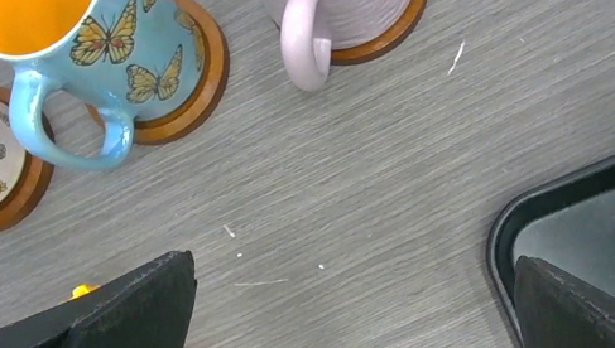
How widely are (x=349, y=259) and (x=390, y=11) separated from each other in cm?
15.5

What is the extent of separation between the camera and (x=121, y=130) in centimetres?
36.0

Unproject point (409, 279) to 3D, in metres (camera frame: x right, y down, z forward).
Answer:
(0.063, 0.065, 0.328)

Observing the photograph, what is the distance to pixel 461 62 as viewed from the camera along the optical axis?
0.347m

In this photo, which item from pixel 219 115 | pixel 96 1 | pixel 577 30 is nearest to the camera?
pixel 96 1

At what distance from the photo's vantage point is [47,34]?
346 mm

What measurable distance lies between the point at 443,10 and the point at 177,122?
19.3 cm

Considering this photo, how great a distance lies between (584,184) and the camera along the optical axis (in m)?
0.302

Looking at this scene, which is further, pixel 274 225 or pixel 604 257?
pixel 274 225

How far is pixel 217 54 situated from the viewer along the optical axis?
1.260 feet

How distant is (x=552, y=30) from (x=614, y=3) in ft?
0.136

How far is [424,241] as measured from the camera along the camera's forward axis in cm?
33.1

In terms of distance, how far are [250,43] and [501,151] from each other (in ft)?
0.614

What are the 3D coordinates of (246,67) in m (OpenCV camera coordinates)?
(-0.041, -0.073, 0.388)

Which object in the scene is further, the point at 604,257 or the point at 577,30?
the point at 577,30

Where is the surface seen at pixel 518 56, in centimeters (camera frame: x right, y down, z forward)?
(13.4, -7.5, 33.8)

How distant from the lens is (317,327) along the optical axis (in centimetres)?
33.8

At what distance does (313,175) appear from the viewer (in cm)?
35.9

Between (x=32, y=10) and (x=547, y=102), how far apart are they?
12.25 inches

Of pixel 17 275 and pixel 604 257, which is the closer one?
pixel 604 257

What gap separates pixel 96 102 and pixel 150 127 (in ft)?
0.163

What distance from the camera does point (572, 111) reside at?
32.1 cm

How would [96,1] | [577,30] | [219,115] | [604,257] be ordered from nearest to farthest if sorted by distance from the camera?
[96,1]
[604,257]
[577,30]
[219,115]
